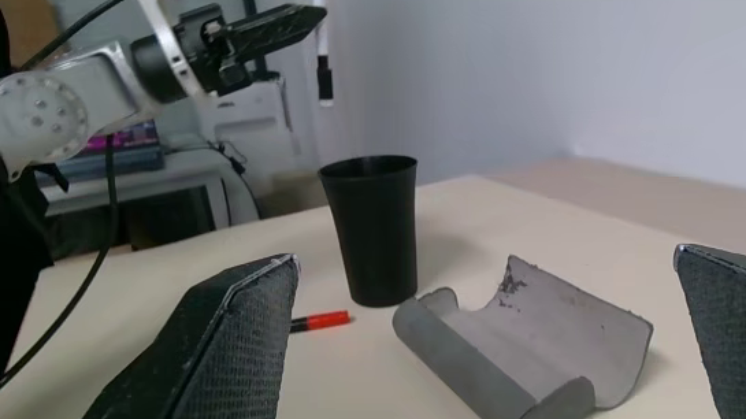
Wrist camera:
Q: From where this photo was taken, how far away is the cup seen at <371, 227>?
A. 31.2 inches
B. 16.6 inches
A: B
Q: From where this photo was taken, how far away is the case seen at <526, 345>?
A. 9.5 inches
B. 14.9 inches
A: B
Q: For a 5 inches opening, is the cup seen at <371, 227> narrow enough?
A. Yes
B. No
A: A
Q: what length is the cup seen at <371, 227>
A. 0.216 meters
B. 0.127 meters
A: B
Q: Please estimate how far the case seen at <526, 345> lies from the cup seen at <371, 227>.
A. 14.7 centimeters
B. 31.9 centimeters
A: A
